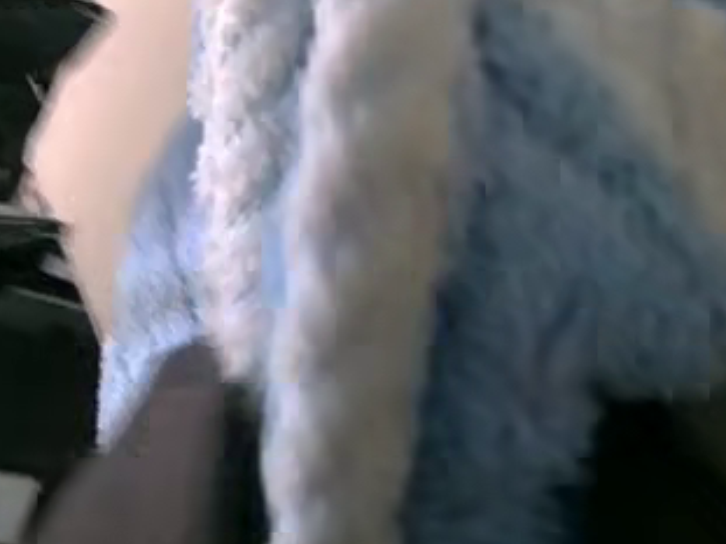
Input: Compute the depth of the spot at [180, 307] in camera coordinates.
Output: about 0.118 m
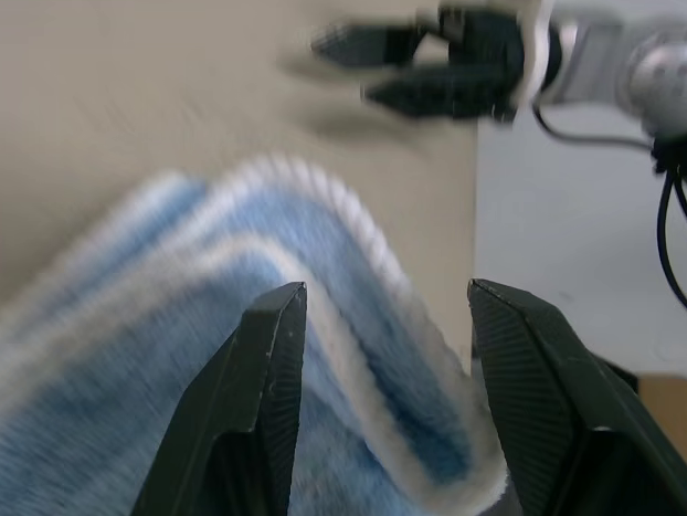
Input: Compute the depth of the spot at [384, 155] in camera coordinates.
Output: about 0.292 m
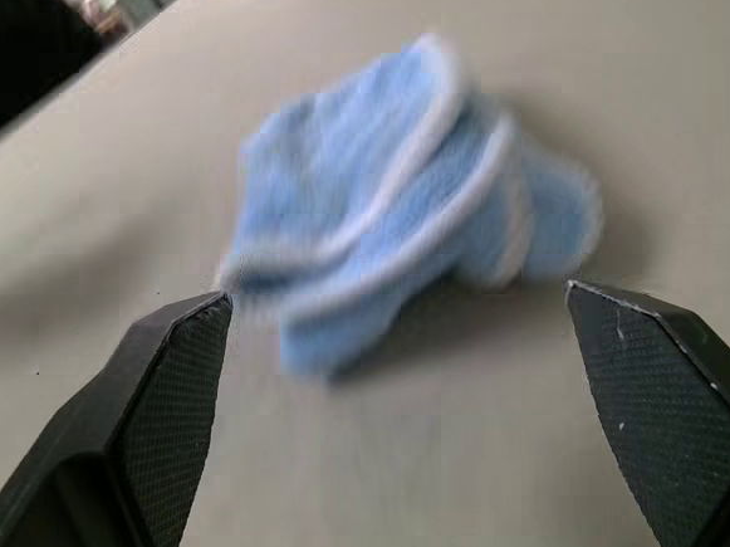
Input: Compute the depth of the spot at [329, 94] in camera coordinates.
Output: about 0.239 m
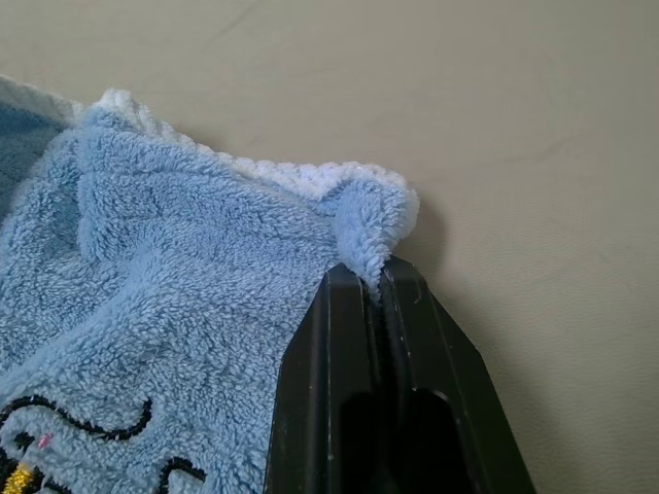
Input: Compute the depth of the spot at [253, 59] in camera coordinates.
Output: about 0.166 m
